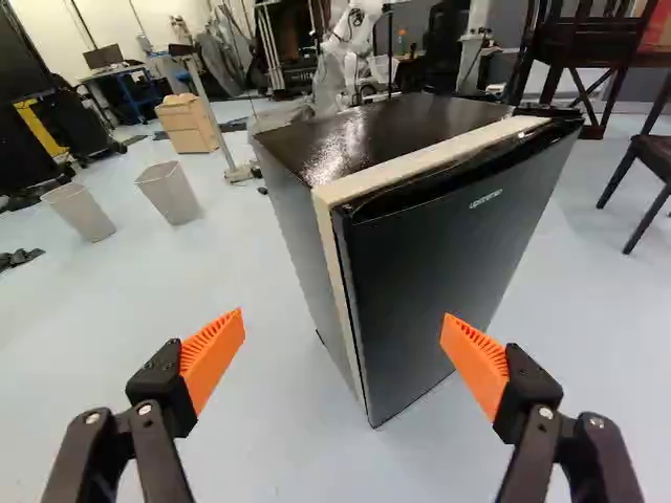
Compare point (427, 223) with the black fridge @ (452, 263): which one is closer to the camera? Point (427, 223).
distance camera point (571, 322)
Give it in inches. 38 in.
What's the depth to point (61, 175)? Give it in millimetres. 2847 mm.
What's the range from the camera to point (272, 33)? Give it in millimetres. 4156 mm.
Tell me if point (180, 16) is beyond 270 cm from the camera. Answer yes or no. Yes.
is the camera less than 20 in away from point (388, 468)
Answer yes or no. No.
